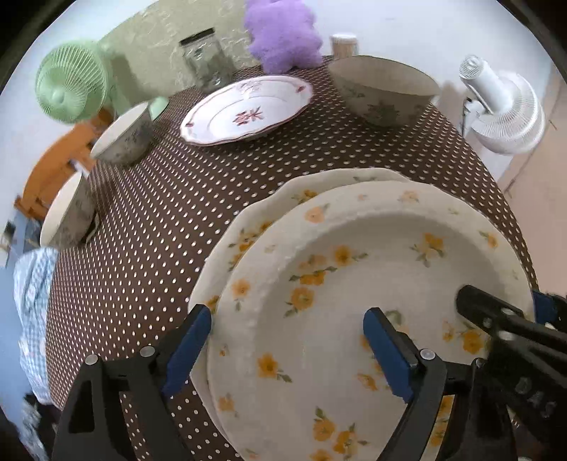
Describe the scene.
Black gripper fingers are at a large cream dish with an orange floral pattern, which overlaps another similar dish. They are on a table with a dark, white-dotted cover, along with several bowls and a smaller red-rimmed plate. A purple plush toy, a glass jar and two fans are also in view.
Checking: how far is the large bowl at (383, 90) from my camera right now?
13.7 centimetres
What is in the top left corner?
A green fan
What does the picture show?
A black gripper is at a floral dish on a polka-dot-covered table set with other bowls and plates.
